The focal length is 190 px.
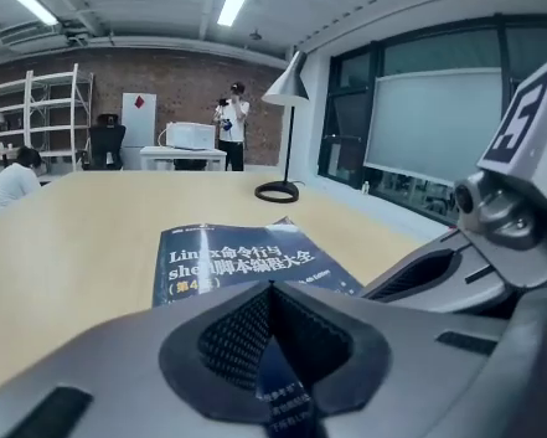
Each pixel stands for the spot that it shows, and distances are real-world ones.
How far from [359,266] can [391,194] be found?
7.898 ft

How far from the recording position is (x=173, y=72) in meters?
2.484

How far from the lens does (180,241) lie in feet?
0.637

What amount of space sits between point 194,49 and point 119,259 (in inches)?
148.13

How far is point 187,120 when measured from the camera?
2995 millimetres

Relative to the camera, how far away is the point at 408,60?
1576 mm

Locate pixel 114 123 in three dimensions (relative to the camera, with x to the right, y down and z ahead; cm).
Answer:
(-204.8, -115.8, 176.0)

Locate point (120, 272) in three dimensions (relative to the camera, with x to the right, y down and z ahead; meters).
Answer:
(-0.199, 0.077, 0.207)

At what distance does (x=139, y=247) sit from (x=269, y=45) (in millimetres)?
4172

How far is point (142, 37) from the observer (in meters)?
1.751

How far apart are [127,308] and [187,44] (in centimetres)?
373.5

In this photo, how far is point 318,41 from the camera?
86.19 inches

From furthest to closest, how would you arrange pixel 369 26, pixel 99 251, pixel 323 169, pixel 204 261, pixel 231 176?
pixel 323 169, pixel 369 26, pixel 231 176, pixel 99 251, pixel 204 261

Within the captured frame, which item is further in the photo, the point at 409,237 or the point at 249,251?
the point at 409,237

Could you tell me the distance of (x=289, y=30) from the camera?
2159 mm

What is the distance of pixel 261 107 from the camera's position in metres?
3.417

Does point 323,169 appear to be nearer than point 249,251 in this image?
No

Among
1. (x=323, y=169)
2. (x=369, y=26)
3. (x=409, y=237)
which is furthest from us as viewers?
(x=323, y=169)

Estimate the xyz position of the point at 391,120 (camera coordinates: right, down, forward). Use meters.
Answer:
(1.519, -1.196, 1.966)

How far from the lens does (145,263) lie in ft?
0.771

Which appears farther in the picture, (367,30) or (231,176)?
(367,30)

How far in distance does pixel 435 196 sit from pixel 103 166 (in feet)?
13.278

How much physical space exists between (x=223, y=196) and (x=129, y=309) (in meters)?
0.404
